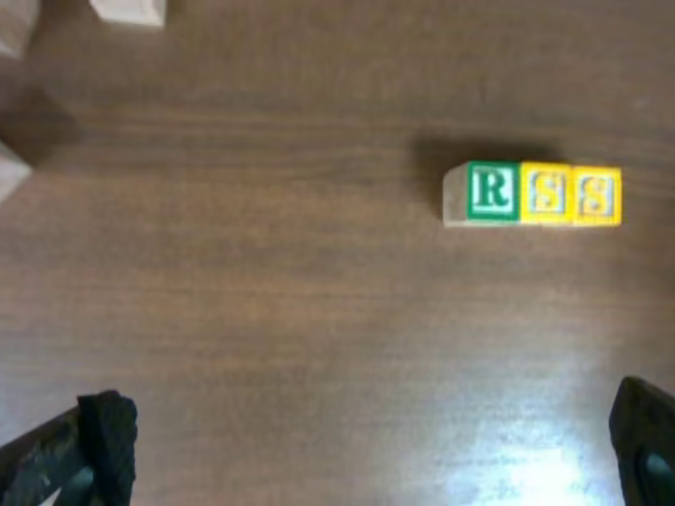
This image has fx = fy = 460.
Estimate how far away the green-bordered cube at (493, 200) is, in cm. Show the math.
Actual size ≈ 3.1 cm
Edges: (493, 162), (493, 222)
Size in the image = 222 − 162 = 60 px
Distance from the camera = focal length × actual size ÷ size in the image = 460 × 3.1 ÷ 60 = 23.8 cm
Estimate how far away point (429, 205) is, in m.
0.258
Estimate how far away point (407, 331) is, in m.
0.254
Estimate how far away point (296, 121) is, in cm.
24.4
